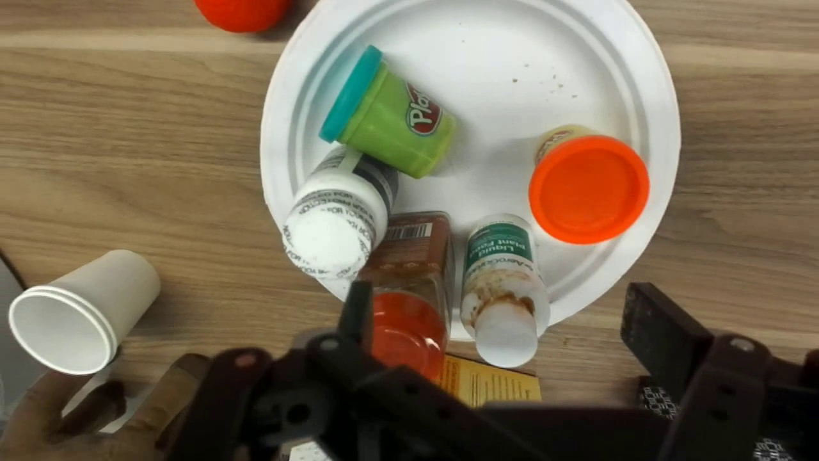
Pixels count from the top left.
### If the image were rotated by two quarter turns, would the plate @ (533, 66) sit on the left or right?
Left

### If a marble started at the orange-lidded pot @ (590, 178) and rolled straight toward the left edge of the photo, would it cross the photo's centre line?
Yes

